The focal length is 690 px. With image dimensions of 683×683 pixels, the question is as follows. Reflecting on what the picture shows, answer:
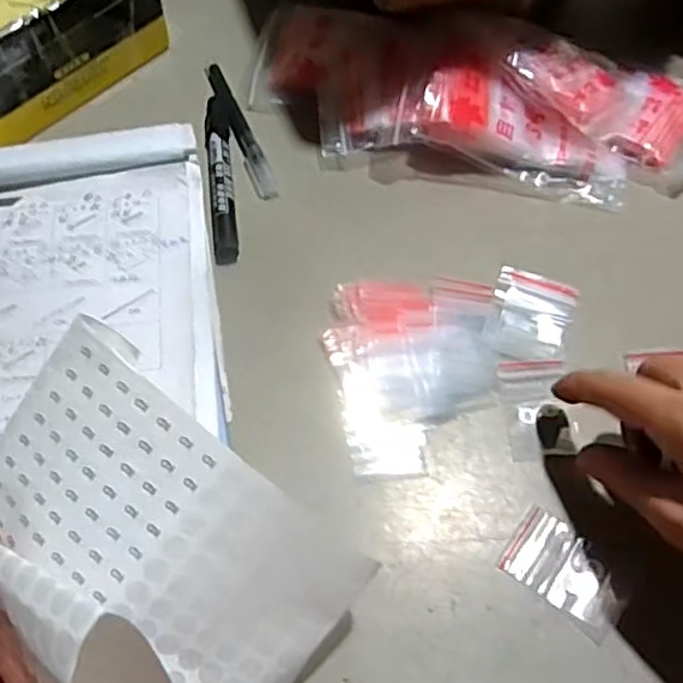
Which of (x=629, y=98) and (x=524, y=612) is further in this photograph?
(x=629, y=98)

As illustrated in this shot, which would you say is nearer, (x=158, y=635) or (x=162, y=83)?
(x=158, y=635)

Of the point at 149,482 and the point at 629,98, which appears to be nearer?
the point at 149,482

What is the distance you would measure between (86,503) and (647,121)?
433 mm

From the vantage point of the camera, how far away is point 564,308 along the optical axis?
1.417ft

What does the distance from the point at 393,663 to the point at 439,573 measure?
0.049 metres

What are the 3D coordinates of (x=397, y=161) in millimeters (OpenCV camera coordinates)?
(36, -122, 493)

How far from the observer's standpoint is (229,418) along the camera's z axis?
1.258 feet

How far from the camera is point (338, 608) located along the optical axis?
0.291 metres

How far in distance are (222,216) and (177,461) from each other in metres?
0.218

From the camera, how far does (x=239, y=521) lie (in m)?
0.274

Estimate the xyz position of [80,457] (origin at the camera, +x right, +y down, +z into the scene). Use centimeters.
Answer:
(-10.9, 4.8, 27.8)

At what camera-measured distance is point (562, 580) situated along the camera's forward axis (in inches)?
13.43

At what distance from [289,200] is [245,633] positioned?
11.36 inches

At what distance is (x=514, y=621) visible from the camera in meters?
0.335

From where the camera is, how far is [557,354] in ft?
1.372

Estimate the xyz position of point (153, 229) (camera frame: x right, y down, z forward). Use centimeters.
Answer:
(-12.1, -7.0, 44.2)

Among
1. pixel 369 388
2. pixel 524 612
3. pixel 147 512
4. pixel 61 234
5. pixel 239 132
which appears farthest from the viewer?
pixel 239 132

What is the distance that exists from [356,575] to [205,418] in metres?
0.131

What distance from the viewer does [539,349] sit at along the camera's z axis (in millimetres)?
418

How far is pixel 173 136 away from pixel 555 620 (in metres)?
0.373

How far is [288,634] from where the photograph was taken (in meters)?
0.287

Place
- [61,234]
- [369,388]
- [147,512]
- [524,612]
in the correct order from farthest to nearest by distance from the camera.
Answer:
[61,234] > [369,388] > [524,612] > [147,512]
